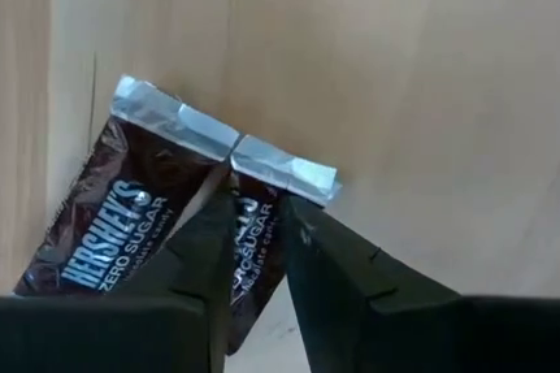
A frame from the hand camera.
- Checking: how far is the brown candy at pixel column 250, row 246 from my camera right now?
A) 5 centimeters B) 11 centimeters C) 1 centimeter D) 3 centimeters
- B
